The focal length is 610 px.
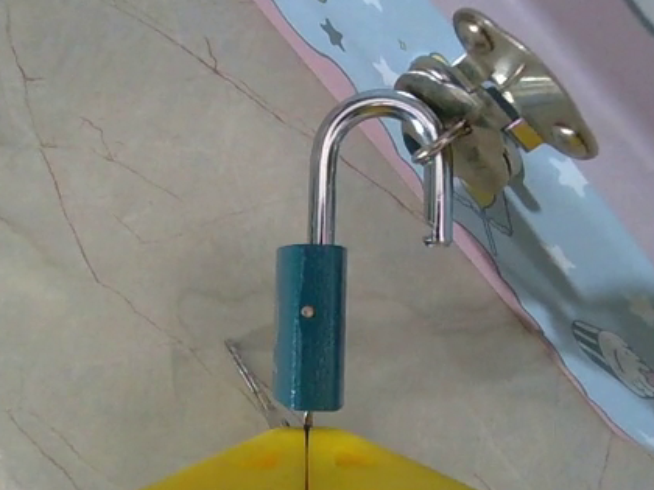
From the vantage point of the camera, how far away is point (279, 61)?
0.433 feet

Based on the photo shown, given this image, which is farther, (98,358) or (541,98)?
(98,358)

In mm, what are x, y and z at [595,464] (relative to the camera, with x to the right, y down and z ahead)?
(59, 48, 137)

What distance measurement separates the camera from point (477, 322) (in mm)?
135

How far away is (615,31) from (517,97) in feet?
0.041

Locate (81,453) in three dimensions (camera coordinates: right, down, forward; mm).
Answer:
(-50, 42, 122)

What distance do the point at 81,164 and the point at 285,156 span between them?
0.043m

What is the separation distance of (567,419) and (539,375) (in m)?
0.011

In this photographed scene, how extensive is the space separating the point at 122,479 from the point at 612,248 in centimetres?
10.1

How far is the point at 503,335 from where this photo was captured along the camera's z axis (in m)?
0.136

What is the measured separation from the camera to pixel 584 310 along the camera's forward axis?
10.0 cm

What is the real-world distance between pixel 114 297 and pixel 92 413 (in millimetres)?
24

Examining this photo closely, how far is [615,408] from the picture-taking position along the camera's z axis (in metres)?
0.124

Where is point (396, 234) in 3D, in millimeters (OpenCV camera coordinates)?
(15, -2, 133)

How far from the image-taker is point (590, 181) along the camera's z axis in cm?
7.2

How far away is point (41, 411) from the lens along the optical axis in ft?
0.397

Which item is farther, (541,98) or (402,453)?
(402,453)

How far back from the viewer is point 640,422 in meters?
0.118

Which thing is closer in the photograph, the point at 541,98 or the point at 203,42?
the point at 541,98

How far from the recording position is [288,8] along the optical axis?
0.115 m

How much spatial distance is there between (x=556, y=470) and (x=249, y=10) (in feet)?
0.395
